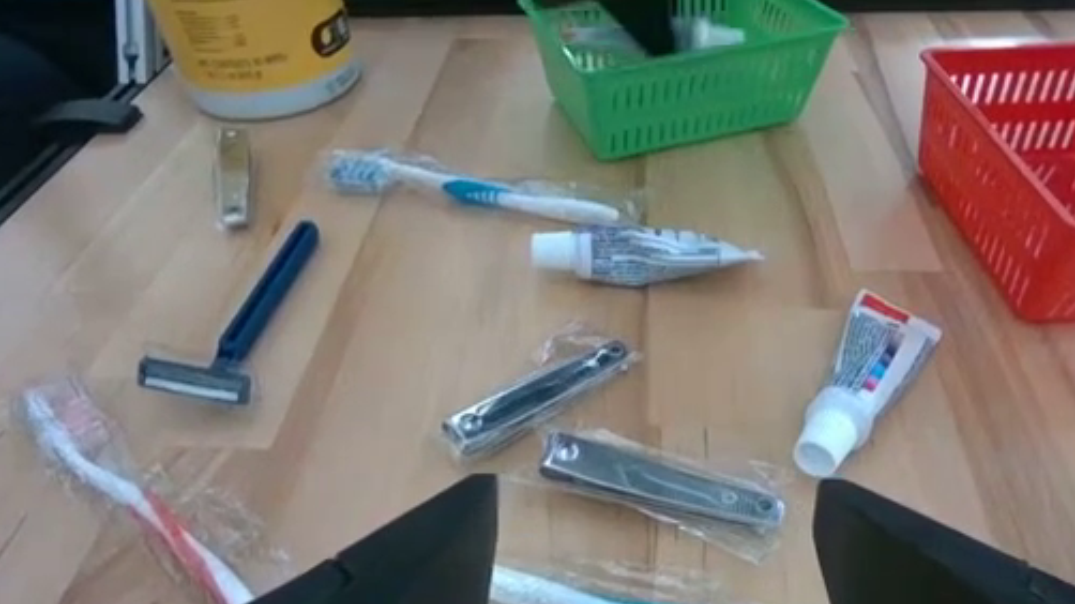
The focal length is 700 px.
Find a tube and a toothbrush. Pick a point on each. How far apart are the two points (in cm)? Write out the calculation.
Tube: pixel (889, 343), depth ≈ 26.2 cm
Toothbrush: pixel (360, 168), depth ≈ 36.9 cm
Difference across the image ≈ 25.8 cm
Depth difference = 36.9 - 26.2 = 10.7 cm
Distance = √(difference across the image² + depth difference²) = √(25.8² + 10.7²) = 27.9 cm
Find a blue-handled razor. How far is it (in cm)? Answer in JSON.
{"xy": [217, 382], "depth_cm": 25.8}
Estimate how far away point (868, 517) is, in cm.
8.9
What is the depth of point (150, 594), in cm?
21.5
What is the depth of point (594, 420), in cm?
25.8
